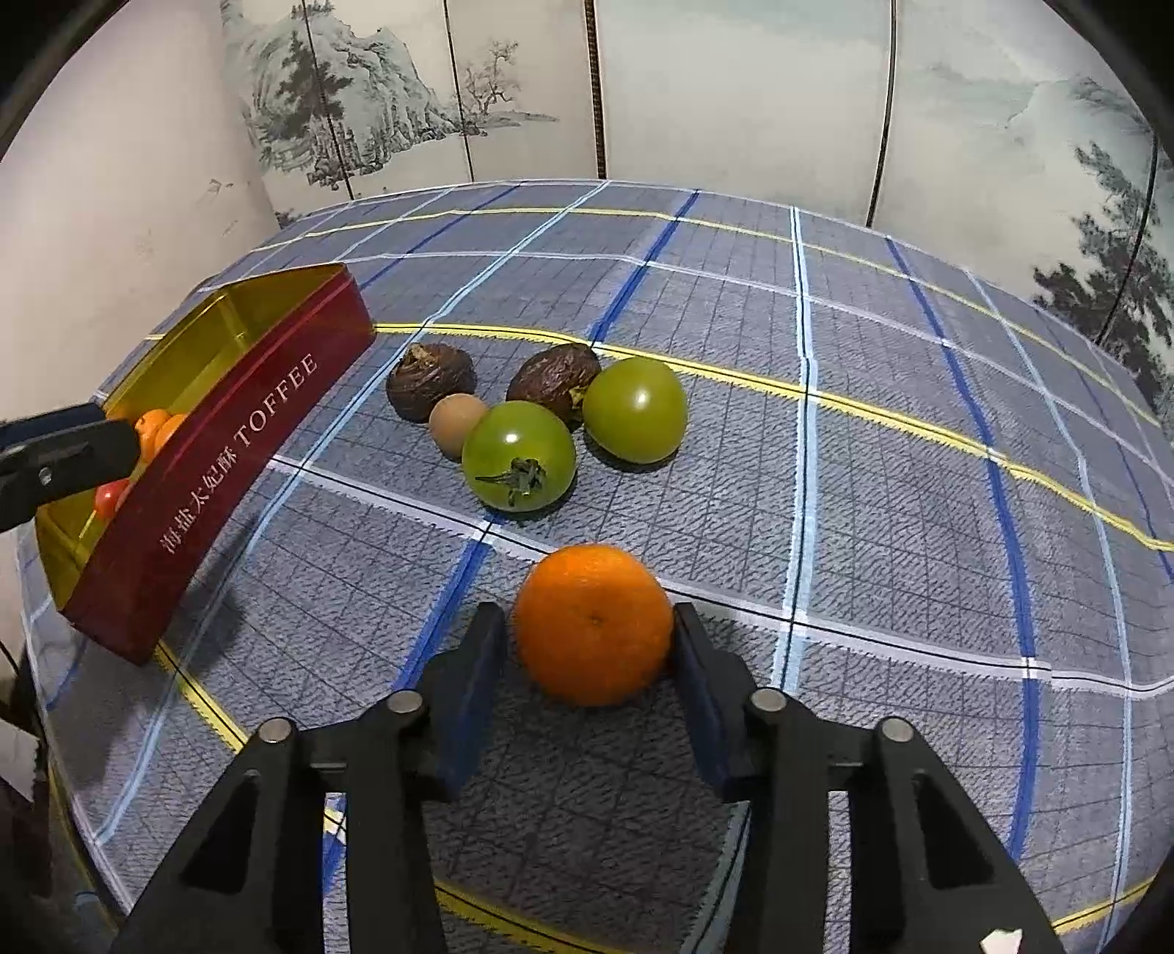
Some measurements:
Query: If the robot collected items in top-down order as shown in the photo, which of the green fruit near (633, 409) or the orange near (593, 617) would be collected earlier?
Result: the green fruit
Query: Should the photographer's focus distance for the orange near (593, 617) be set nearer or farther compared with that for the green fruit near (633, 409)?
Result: nearer
